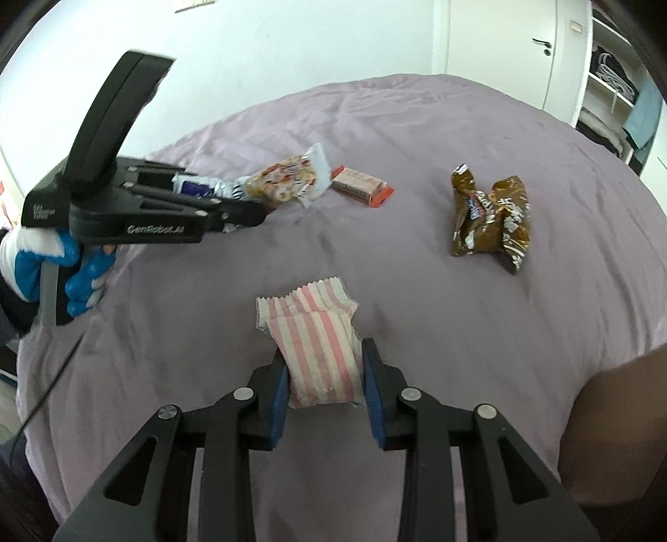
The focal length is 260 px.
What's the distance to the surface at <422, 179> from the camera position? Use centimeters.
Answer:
22.3 centimeters
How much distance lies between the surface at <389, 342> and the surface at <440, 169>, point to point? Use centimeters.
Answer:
19.6 centimeters
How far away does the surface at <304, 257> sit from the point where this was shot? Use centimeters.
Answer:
17.7 centimeters
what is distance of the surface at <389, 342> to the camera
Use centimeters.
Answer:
13.6 centimeters
